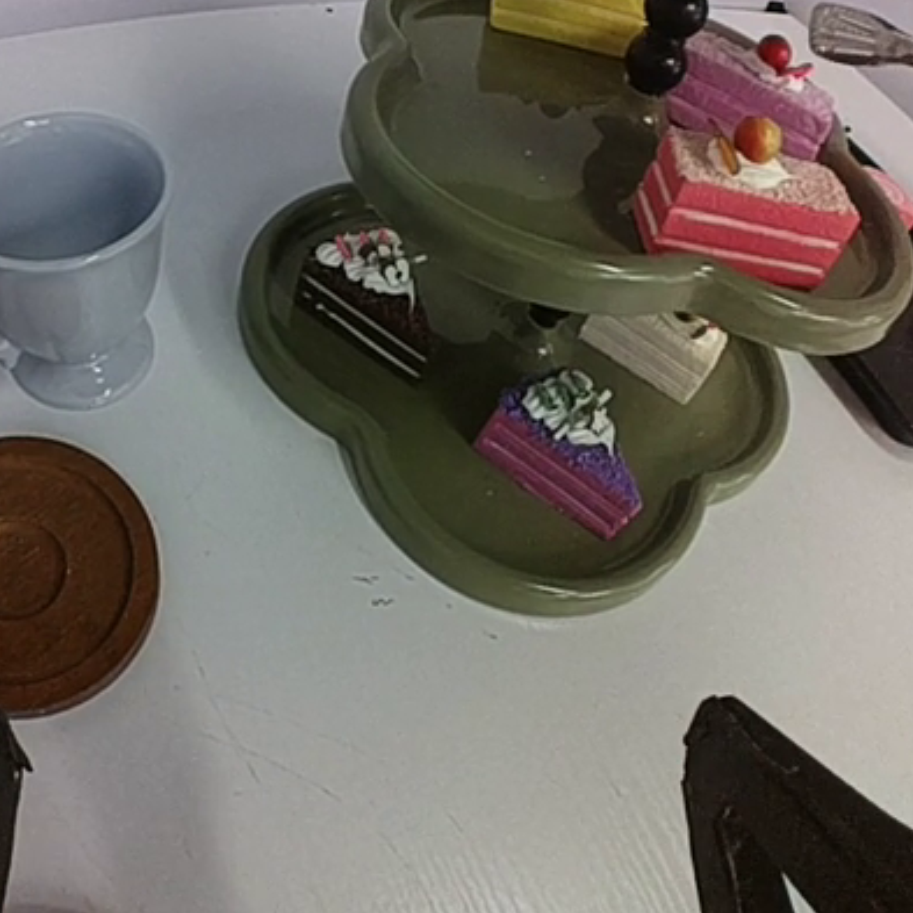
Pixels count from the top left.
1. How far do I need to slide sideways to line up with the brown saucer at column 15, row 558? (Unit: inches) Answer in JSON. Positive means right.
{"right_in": -4.9}
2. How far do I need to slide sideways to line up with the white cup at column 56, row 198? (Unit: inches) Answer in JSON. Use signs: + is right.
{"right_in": -4.9}
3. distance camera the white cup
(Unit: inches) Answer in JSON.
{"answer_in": 12.0}
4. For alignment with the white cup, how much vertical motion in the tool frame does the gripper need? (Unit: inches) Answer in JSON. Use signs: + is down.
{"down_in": -0.5}
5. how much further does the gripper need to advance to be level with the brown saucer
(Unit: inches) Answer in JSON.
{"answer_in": 5.7}
